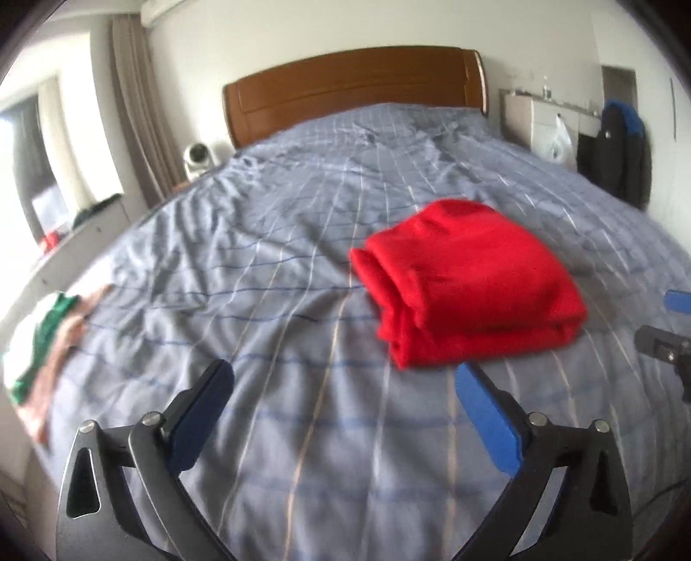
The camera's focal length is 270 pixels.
[request] Any striped grey bedcover in view?
[reply] Yep
[request] Is the surface at (429, 370) more remote from the camera than the surface at (543, 138)?
[reply] Nope
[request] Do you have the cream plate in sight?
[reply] Nope
